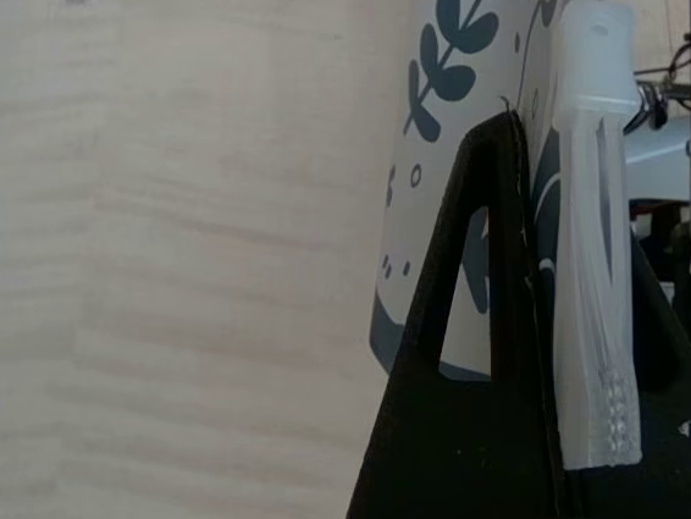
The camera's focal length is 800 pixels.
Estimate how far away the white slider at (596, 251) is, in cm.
8.1
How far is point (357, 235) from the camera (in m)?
0.23
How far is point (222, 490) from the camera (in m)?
0.21
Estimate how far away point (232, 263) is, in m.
0.23
